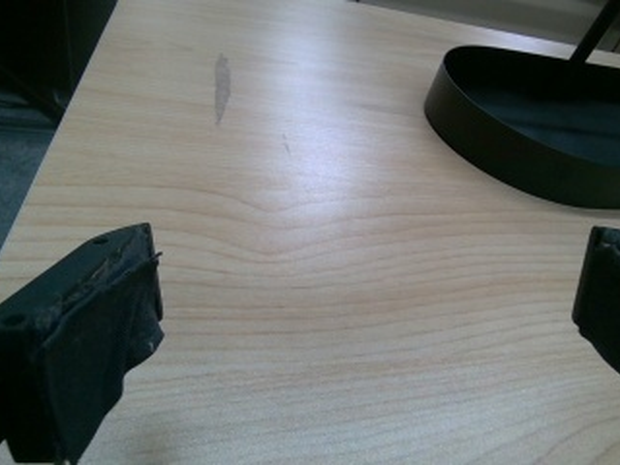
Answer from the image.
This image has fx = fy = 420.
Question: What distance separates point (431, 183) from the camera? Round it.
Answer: I'd say 25 cm.

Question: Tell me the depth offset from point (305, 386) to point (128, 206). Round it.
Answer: Something like 5 cm.

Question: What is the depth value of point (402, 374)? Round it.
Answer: Somewhere near 16 cm.

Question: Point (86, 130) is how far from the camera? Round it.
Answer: Point (86, 130) sits about 22 cm away.

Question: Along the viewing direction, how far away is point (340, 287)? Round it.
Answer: The camera is 18 cm from point (340, 287).

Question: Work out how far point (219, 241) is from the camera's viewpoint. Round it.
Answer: It's 19 cm away.

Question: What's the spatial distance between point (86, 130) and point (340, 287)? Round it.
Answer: 16 cm

